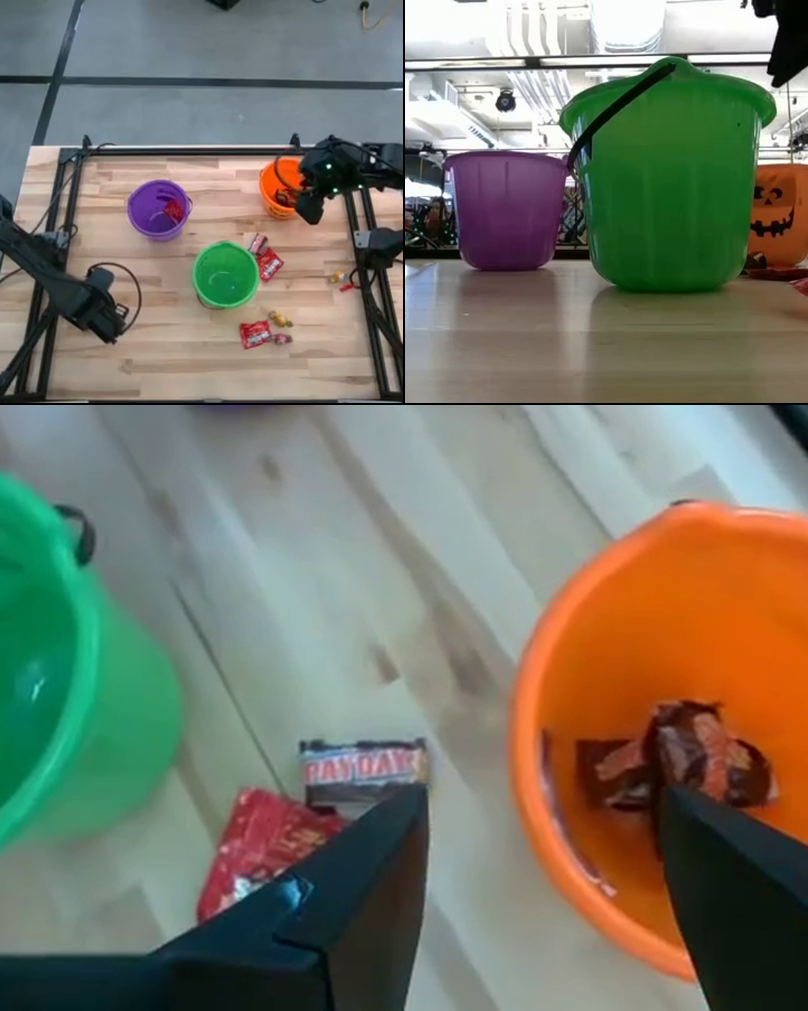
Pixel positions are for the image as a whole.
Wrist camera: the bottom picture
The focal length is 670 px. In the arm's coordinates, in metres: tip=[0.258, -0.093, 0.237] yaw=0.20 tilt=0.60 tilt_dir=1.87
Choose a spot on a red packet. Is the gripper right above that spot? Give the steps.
Red packet: at (259, 844)
Going straight down, the gripper lands at: (555, 846)
Gap right in the picture ~ -0.154 m
Gap up in the picture ~ 0.005 m
Picture right, in the arm's axes = (cos(yaw), sin(yaw)) = (cos(0.20), sin(0.20)) = (0.980, 0.199)
Picture up, in the arm's axes = (-sin(yaw), cos(yaw)) = (-0.199, 0.980)
Move = gap right * picture right + gap up * picture up = -0.154 * (0.980, 0.199) + 0.005 * (-0.199, 0.980) = (-0.152, -0.026) m
Target = tip + move = (0.258, -0.093) + (-0.152, -0.026) = (0.106, -0.119) m
Length of the move = sqrt((-0.152)**2 + (-0.026)**2) = 0.154 m
Lined up (within 0.02 m)? 0.154 >= 0.02, so no
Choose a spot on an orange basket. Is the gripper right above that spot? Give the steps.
Orange basket: at (769, 713)
Going straight down, the gripper lands at: (555, 846)
Gap right in the picture ~ 0.106 m
Gap up in the picture ~ 0.067 m
Picture right, in the arm's axes = (cos(yaw), sin(yaw)) = (cos(0.20), sin(0.20)) = (0.980, 0.199)
Picture up, in the arm's axes = (-sin(yaw), cos(yaw)) = (-0.199, 0.980)
Move = gap right * picture right + gap up * picture up = 0.106 * (0.980, 0.199) + 0.067 * (-0.199, 0.980) = (0.091, 0.087) m
Target = tip + move = (0.258, -0.093) + (0.091, 0.087) = (0.349, -0.006) m
Length of the move = sqrt(0.091**2 + 0.087**2) = 0.126 m
Lined up (within 0.02 m)? 0.126 >= 0.02, so no
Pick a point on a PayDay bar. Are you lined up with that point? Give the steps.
PayDay bar: at (360, 770)
Going straight down, the gripper lands at: (555, 846)
Gap right in the picture ~ -0.098 m
Gap up in the picture ~ 0.041 m
Picture right, in the arm's axes = (cos(yaw), sin(yaw)) = (cos(0.20), sin(0.20)) = (0.980, 0.199)
Picture up, in the arm's axes = (-sin(yaw), cos(yaw)) = (-0.199, 0.980)
Move = gap right * picture right + gap up * picture up = -0.098 * (0.980, 0.199) + 0.041 * (-0.199, 0.980) = (-0.104, 0.021) m
Target = tip + move = (0.258, -0.093) + (-0.104, 0.021) = (0.154, -0.072) m
Length of the move = sqrt((-0.104)**2 + 0.021**2) = 0.106 m
Lined up (within 0.02 m)? 0.106 >= 0.02, so no
